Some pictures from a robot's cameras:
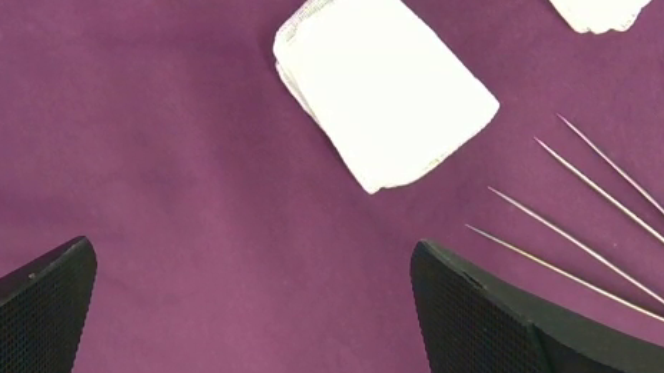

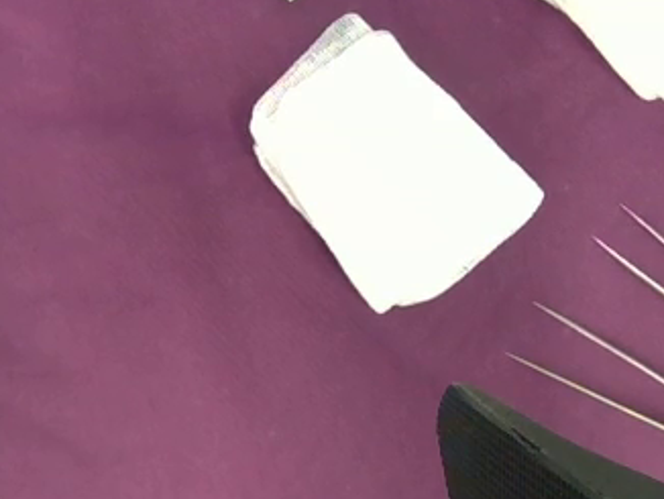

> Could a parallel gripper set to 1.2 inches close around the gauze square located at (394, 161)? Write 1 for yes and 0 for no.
0
